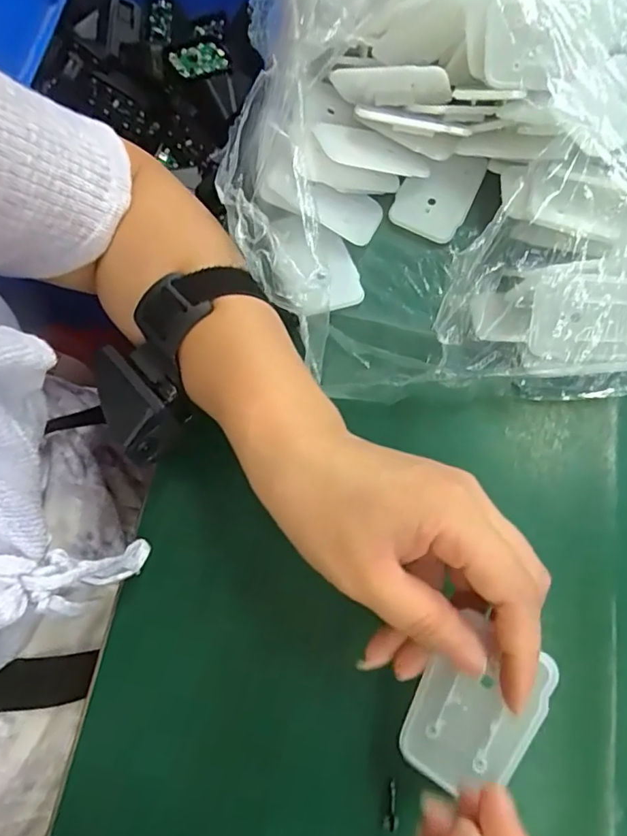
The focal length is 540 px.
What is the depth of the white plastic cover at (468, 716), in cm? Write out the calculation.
Opposite edges: (403, 721), (544, 721)
True size ≈ 5.5 cm
Size in pixels = 544 - 403 = 141 px
Depth = focal length · true size / size in pixels = 540 · 5.5 / 141 = 21.1 cm
